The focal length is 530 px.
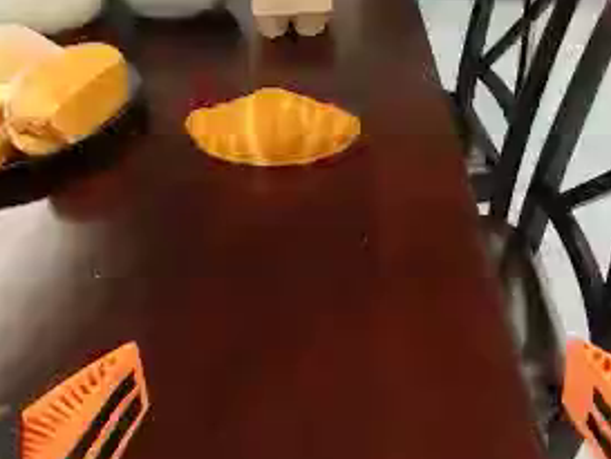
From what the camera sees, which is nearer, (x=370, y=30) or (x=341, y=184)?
(x=341, y=184)

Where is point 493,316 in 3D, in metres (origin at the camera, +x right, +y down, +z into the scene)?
(0.112, 0.052, 0.310)

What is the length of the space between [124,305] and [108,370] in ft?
0.598

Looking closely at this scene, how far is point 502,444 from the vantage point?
0.819 feet

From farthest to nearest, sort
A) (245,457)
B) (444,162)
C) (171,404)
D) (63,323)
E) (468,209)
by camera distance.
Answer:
(444,162)
(468,209)
(63,323)
(171,404)
(245,457)

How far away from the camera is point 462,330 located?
304mm

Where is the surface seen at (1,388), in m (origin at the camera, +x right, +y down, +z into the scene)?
(-0.159, 0.084, 0.298)

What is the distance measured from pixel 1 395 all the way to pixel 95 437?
6.85 inches

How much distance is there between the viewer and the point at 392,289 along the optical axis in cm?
33.3

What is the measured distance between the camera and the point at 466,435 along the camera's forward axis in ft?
0.836

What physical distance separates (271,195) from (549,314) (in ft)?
1.647

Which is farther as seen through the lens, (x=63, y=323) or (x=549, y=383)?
(x=549, y=383)

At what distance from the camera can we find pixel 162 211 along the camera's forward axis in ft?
1.351

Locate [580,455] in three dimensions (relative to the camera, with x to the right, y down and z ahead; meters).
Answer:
(0.492, 0.405, 0.917)

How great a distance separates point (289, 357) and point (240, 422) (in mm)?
45

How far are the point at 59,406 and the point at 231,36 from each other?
609 mm

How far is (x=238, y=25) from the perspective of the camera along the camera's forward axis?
0.714 m

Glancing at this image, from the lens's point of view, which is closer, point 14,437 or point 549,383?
point 14,437

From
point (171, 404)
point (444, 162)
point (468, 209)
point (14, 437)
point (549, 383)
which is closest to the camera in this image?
point (14, 437)

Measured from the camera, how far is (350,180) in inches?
16.87

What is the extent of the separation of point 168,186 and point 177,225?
5.2 cm

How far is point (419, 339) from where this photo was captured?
0.990ft

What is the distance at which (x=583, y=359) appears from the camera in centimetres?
16.3
